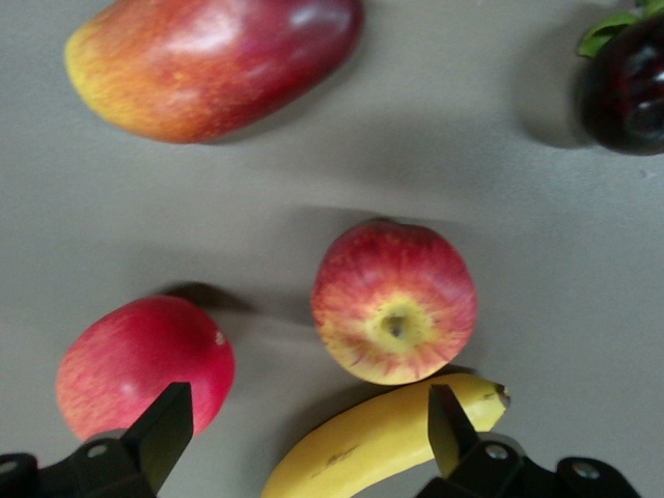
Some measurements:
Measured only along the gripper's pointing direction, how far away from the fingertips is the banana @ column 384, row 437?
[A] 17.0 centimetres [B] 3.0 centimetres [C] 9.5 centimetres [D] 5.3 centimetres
[D] 5.3 centimetres
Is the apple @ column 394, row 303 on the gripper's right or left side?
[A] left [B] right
[B] right
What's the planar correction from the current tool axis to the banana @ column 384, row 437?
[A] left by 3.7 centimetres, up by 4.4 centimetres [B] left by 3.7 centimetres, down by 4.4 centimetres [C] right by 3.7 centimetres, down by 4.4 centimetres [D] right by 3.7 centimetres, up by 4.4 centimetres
[C] right by 3.7 centimetres, down by 4.4 centimetres
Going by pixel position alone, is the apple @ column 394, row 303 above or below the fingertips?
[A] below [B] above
[B] above
